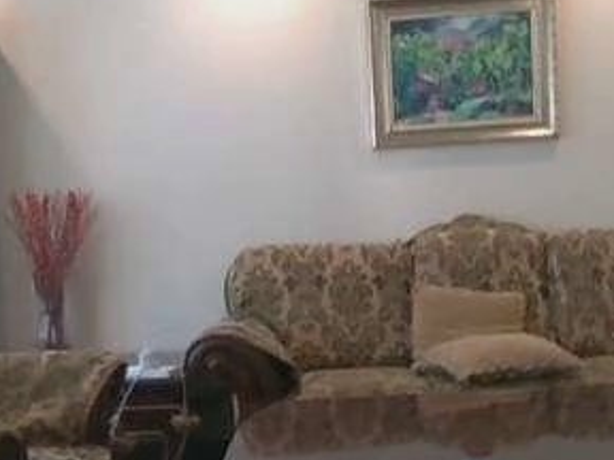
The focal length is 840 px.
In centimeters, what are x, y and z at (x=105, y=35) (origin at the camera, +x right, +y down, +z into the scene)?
(-91.8, -88.4, 380.3)

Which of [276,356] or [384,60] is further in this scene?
[384,60]

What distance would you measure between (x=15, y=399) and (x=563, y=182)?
2.55 meters

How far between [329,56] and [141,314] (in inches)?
56.11

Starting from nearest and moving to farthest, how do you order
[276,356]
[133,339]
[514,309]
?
[276,356] < [514,309] < [133,339]

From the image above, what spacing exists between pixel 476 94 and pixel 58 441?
243.2 centimetres

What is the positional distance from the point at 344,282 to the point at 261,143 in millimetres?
770

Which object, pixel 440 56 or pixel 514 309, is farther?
pixel 440 56

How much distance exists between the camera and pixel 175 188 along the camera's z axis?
12.409ft

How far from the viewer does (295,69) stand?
3.80 meters

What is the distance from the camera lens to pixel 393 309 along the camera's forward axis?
135.51 inches

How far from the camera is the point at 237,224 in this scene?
3.78m

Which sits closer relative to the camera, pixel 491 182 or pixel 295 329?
pixel 295 329

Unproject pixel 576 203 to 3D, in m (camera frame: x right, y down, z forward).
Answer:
(1.160, -0.110, 3.786)

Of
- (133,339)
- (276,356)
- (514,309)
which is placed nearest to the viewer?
(276,356)

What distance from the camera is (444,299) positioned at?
339.9 cm

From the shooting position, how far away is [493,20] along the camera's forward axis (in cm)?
379.7

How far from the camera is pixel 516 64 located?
3795mm

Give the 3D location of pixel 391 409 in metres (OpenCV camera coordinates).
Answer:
(0.220, 0.478, 2.229)

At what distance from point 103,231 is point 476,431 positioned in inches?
90.77

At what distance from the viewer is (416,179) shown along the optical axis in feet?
12.44

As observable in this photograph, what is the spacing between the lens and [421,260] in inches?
138.93

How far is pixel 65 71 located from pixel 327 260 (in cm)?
149.1
